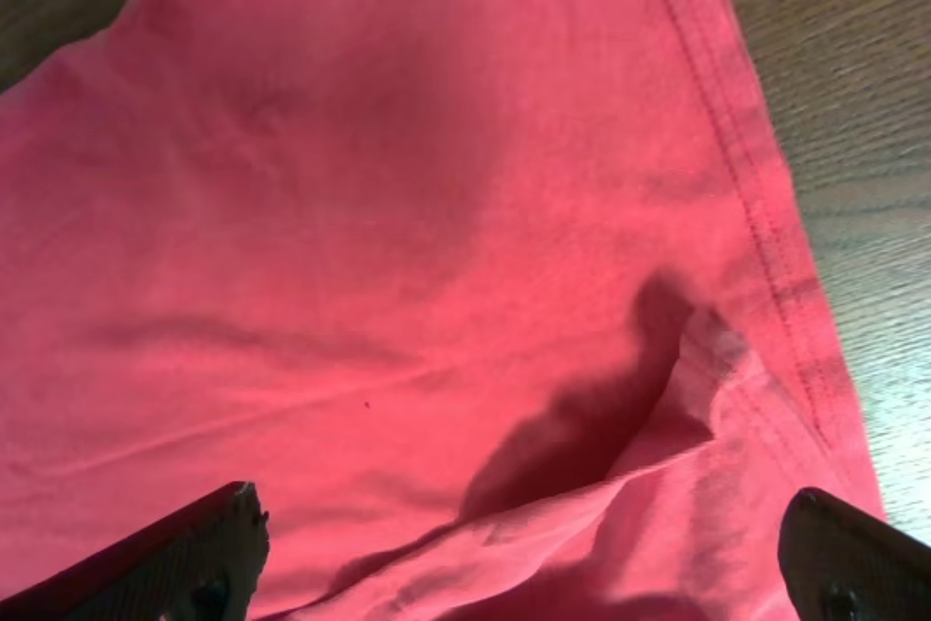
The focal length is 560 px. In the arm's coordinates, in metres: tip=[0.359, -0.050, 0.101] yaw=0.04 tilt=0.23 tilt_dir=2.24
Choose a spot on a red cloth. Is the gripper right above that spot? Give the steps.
Red cloth: pixel (368, 221)
Where the gripper would land: (566, 334)
Error right in the picture ≈ -0.073 m
Error up in the picture ≈ 0.039 m
Picture right, in the arm's axes = (cos(yaw), sin(yaw)) = (cos(0.04), sin(0.04)) = (0.999, 0.040)
Picture up, in the arm's axes = (-sin(yaw), cos(yaw)) = (-0.040, 0.999)
Move = error right × picture right + error up × picture up = -0.073 × (0.999, 0.040) + 0.039 × (-0.040, 0.999) = (-0.074, 0.036) m
New position = tip + move = (0.359, -0.050) + (-0.074, 0.036) = (0.285, -0.014) m
Distance to move = √((-0.074)² + 0.036²) = 0.082 m
Lined up (within 0.02 m)? 0.082 ≥ 0.02, so no
